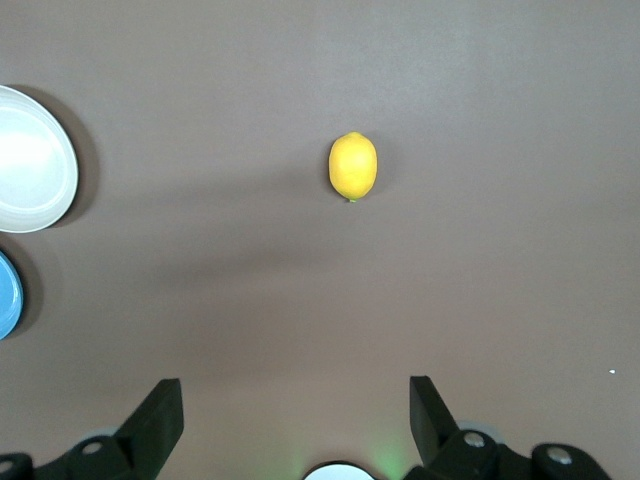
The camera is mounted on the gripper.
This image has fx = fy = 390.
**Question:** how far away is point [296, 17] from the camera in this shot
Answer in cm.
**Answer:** Depth: 49.2 centimeters.

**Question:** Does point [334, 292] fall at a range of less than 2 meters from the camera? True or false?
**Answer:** True.

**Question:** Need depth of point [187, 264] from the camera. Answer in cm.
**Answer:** It's about 59.3 centimeters away.

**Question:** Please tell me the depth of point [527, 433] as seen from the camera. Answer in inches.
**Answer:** Looks like 26.5 inches.

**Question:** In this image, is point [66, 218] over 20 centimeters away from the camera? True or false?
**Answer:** True.

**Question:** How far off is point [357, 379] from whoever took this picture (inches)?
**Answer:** The camera is 25.5 inches from point [357, 379].

